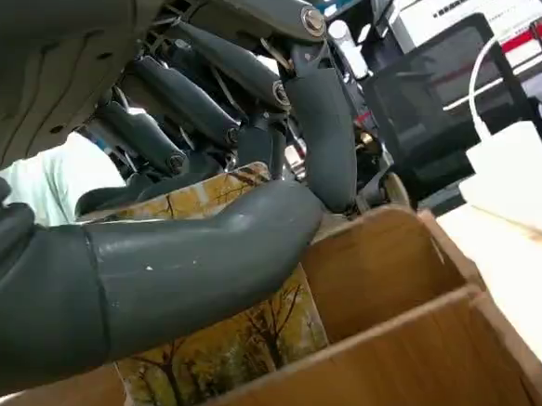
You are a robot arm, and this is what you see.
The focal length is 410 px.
Estimate the real-world distance between the spot at column 439, row 129 and the spot at column 396, row 156. Answer in cm. No need to be exact. Spell it out.
fifteen centimetres

What depth would a depth sensor at the camera report for the spot at column 441, row 144? Answer in cm. No need to be exact. Spell it out.
one hundred twenty-two centimetres

Along the viewing direction, how far away is the spot at column 450, row 120? Answer in cm. No need to be exact. Spell it out.
one hundred twenty centimetres

The spot at column 396, row 156 is how far from the camera? Answer in cm. No need to be exact. Spell it out.
one hundred twenty-five centimetres

Estimate, in the real 3D scene, the distance from the spot at column 450, row 120 to the spot at column 426, row 131. Answer in cm. No need to be exact. Spell it out.
eight centimetres

Could you work out the distance between the spot at column 441, row 144 and the spot at column 456, row 151? Answer in cm. No need to be exact. Spell it out.
five centimetres

Estimate depth: the spot at column 422, row 118. Answer in cm. No need to be exact. Spell it out.
one hundred twenty-two centimetres

